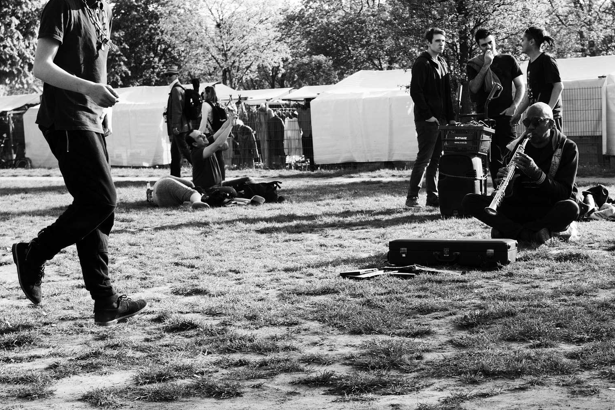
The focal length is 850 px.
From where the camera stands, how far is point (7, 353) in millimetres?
4327

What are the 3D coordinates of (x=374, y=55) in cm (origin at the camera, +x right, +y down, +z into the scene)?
(442, -987, 5639)

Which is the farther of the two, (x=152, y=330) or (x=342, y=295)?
(x=342, y=295)

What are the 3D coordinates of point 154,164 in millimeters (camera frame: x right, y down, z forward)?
(-4919, -1306, 27302)

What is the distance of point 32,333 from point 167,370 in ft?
3.88

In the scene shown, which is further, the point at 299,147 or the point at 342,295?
the point at 299,147

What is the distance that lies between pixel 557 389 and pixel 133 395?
68.9 inches

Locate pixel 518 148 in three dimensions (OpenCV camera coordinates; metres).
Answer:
(1.83, -0.49, 7.43)

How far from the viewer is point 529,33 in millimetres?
9786

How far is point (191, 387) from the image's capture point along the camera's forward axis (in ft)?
12.0

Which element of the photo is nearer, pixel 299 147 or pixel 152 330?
pixel 152 330

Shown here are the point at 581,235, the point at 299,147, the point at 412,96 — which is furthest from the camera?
the point at 299,147

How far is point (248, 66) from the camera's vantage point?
59259mm

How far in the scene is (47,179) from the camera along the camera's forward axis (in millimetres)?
21902

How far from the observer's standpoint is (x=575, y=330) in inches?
177

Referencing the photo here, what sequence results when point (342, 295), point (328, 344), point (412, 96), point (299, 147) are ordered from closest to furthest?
point (328, 344) → point (342, 295) → point (412, 96) → point (299, 147)

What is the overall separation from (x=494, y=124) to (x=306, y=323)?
6054 mm

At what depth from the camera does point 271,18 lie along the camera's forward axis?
200 feet

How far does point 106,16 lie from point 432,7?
16.1m

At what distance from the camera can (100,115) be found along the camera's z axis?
185 inches

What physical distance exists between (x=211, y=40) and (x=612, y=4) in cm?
2575

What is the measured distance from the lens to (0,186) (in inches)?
767

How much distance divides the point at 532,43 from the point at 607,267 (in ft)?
13.5
